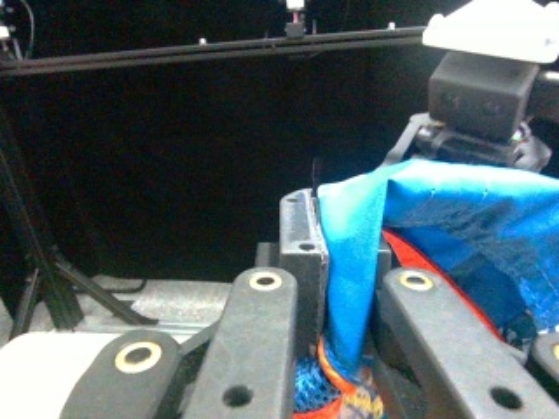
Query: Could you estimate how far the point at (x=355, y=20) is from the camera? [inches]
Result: 41.4 in.
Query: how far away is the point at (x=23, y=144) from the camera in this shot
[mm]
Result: Somewhere near 1280 mm.
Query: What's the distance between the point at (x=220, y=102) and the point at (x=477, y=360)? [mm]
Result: I'd say 1202 mm.
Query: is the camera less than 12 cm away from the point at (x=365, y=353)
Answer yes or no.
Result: yes
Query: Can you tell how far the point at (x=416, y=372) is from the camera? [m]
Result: It's roughly 0.061 m from the lens.
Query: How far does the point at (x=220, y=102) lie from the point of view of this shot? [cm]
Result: I'd estimate 118.2 cm.
